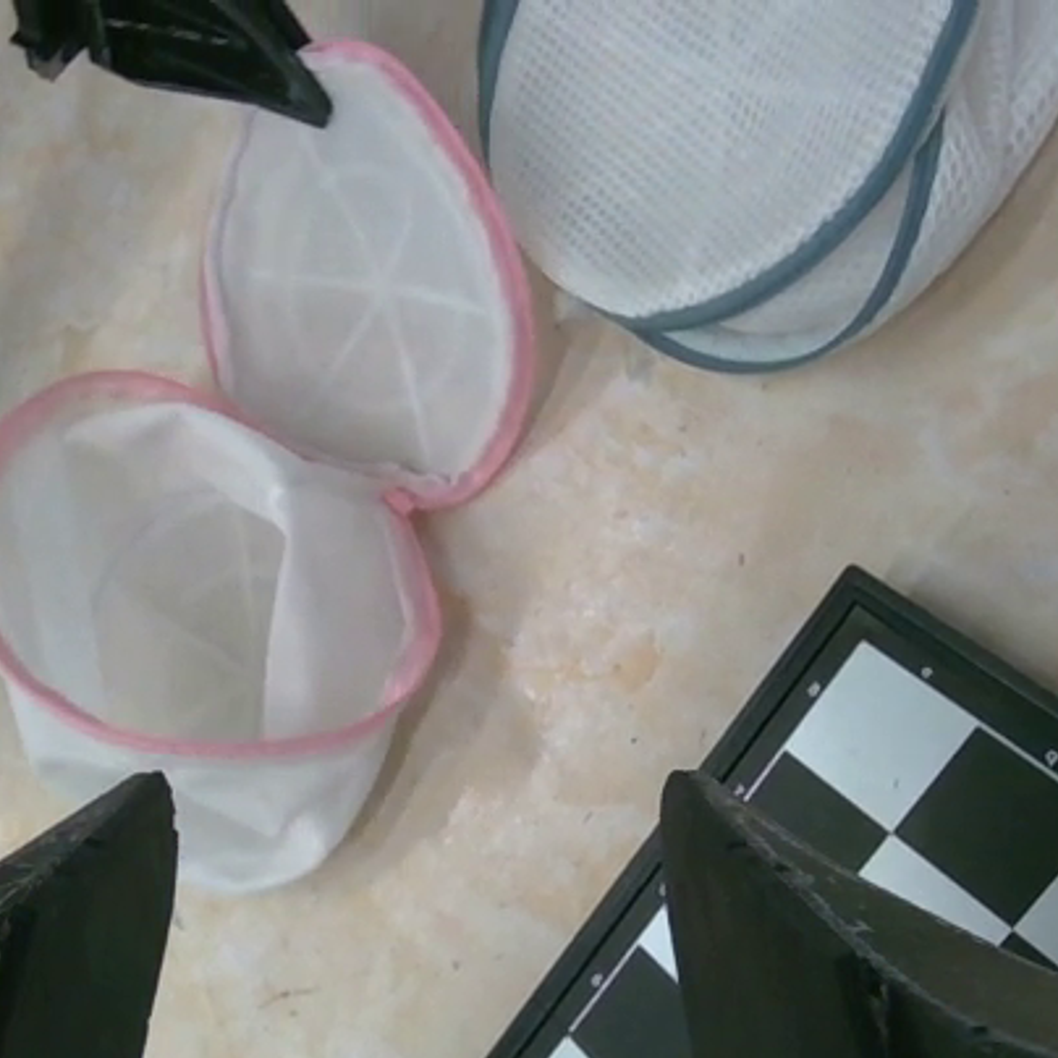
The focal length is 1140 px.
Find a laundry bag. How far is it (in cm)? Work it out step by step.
Pixel: (182, 538)
Edge pixels: (46, 779), (504, 224)
Span in pixels = √((504 − 46)² + (779 − 224)²) = 720 px
True span ≈ 25.6 cm
Depth = focal length × true span / span in pixels = 1140 × 25.6 / 720 = 40.5 cm
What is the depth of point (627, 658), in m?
0.364
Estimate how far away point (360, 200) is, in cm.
41.4
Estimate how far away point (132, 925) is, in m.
0.123
